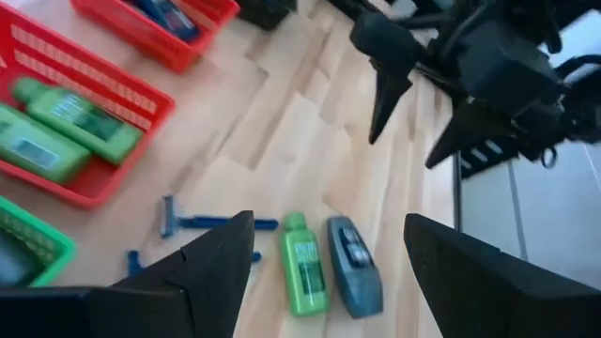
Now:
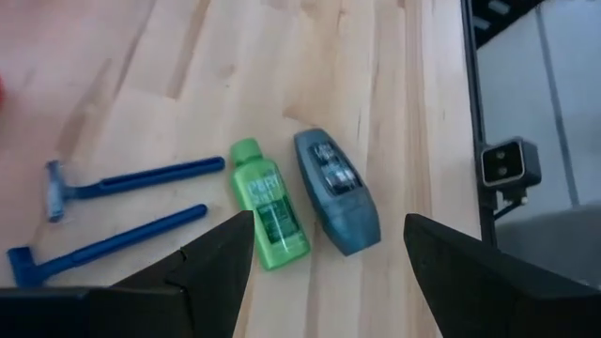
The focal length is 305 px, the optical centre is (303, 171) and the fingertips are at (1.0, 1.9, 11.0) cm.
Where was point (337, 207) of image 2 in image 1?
[355, 277]
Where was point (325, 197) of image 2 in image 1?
[347, 268]
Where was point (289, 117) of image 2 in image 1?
[326, 204]
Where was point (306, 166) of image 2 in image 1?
[335, 242]
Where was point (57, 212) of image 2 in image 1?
[166, 232]
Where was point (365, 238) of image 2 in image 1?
[371, 307]
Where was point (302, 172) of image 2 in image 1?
[331, 246]
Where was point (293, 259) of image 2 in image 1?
[315, 312]
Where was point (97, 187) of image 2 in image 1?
[192, 221]
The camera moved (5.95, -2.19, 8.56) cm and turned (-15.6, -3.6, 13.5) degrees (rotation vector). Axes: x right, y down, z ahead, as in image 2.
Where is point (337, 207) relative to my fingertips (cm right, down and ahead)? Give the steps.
Match in image 1: (355, 277)
Lens distortion: small
Without the rotation = (355, 277) rotated by (15.6, 3.6, -13.5) degrees = (385, 175)
Disparity in x = 385 − 337 = 48 px
Pixels from centre = 385 − 303 = 82 px
Depth = (focal length × move right − pixels from centre × move ahead) / disparity = (305 × 5.95 − 82 × 8.56) / 48 = (1814.75 − 701.92) / 48 = 1112.83 / 48 = 23.2 cm
Right of the camera = (x − centre x) × depth / focal length = (337 − 303) × 23.2 / 305 = 2.6 cm
Down from the camera = (y − centre y) × depth / focal length = (207 − 171) × 23.2 / 305 = 2.7 cm
Offset = (right, down, depth) − fingertips = (2.6, 2.7, 23.2) − (1.0, 1.9, 11.0) = (1.6, 0.8, 12.2) cm
Would closing now pinch that exact spot? no
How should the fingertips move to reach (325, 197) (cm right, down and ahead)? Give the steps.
Match in image 1: (347, 268)
Lens distortion: small
Without the rotation = (347, 268) rotated by (15.6, 3.6, -13.5) degrees = (376, 169)
Disparity in x = 376 − 325 = 51 px
Pixels from centre = 376 − 303 = 73 px
Depth = (focal length × move right − pixels from centre × move ahead) / disparity = (305 × 5.95 − 73 × 8.56) / 51 = (1814.75 − 624.88) / 51 = 1189.87 / 51 = 23.3 cm
Right of the camera = (x − centre x) × depth / focal length = (325 − 303) × 23.3 / 305 = 1.7 cm
Down from the camera = (y − centre y) × depth / focal length = (197 − 171) × 23.3 / 305 = 2.0 cm
Offset = (right, down, depth) − fingertips = (1.7, 2.0, 23.3) − (1.0, 1.9, 11.0) = (0.7, 0.1, 12.3) cm
Would closing now pinch that exact spot? no
